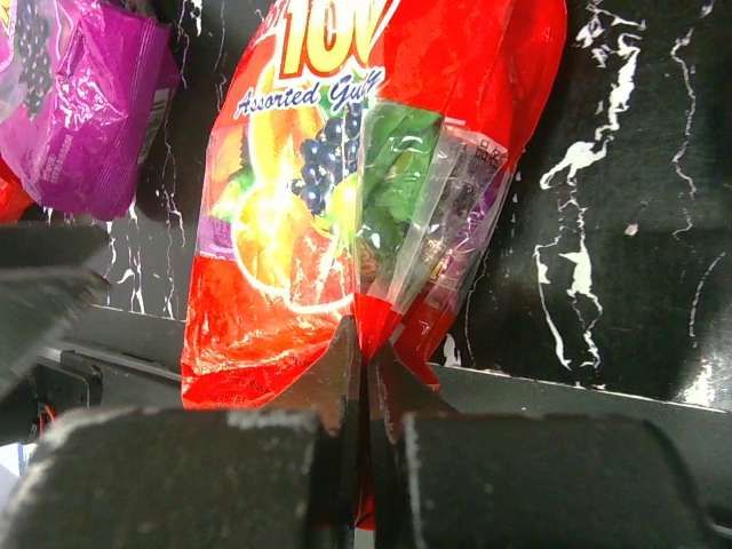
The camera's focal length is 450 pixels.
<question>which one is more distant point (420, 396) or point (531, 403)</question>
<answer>Point (531, 403).</answer>
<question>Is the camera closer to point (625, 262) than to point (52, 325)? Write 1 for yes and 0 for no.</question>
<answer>1</answer>
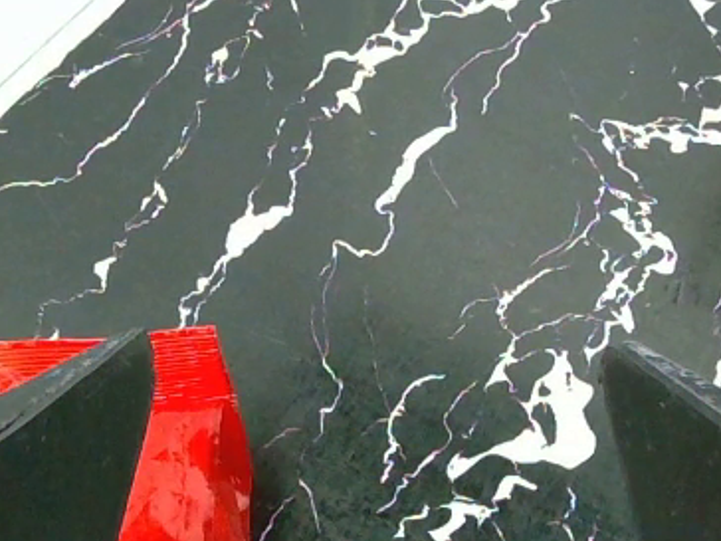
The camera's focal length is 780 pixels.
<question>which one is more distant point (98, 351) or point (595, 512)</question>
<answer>Point (595, 512).</answer>
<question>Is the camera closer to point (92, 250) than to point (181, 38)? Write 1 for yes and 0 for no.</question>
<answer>1</answer>
